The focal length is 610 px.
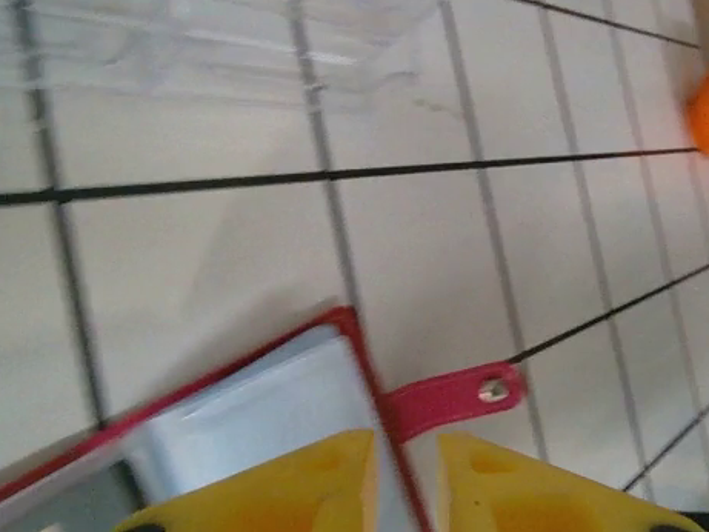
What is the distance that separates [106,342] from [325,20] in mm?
153

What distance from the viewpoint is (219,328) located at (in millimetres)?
203

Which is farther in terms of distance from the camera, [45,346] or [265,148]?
[265,148]

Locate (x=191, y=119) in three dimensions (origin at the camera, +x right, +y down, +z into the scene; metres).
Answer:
(-0.055, -0.050, 0.206)

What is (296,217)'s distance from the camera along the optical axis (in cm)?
22.8

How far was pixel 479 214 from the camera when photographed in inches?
11.77

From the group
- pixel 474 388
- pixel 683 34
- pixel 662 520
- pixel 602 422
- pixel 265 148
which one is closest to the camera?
pixel 662 520

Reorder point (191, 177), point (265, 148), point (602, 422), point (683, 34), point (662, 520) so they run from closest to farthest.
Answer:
point (662, 520) → point (191, 177) → point (265, 148) → point (602, 422) → point (683, 34)

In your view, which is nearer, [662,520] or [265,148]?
[662,520]

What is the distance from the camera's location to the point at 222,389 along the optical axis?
19.3cm

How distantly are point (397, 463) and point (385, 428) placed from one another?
0.049ft

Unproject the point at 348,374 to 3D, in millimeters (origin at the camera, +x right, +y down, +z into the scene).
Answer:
(-2, 39, 222)

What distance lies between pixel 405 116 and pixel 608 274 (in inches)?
7.33

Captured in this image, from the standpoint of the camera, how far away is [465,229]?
0.290 metres

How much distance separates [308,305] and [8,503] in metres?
0.107

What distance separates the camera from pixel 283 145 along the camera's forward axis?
9.02 inches

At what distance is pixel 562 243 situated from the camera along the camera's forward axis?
34.6 centimetres

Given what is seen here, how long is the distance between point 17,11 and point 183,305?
97 mm

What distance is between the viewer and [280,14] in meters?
0.235

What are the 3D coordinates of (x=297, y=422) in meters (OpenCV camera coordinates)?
(-0.019, 0.051, 0.205)

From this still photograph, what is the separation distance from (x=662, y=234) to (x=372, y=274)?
0.291 metres

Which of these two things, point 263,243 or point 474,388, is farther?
point 474,388

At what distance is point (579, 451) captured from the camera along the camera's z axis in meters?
0.327
